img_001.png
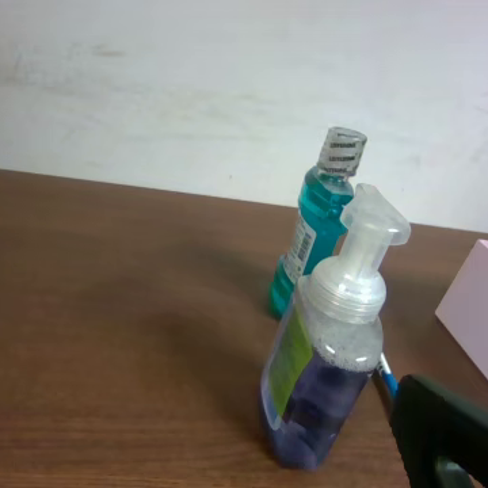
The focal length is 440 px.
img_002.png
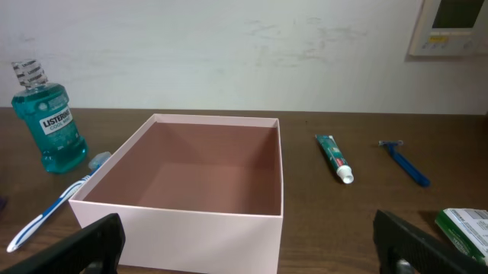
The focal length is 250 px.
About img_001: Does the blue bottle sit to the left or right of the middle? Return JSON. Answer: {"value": "right"}
